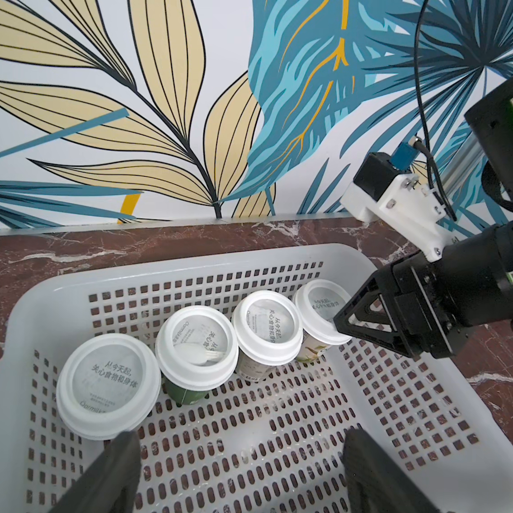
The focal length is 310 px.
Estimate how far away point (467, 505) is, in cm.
24.9
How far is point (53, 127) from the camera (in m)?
0.35
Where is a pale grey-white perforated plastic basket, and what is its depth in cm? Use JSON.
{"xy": [242, 469], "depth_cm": 27.7}
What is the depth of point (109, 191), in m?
0.43
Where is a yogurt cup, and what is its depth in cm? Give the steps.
Position in the image: (110, 374)
Endpoints: (65, 363), (149, 410)
Span in the image = √((149 - 65)² + (410 - 363)²) = 96 px
Physical span ≈ 6.9 cm
Distance = focal length · physical span / span in the image = 310 · 6.9 / 96 = 22.3 cm
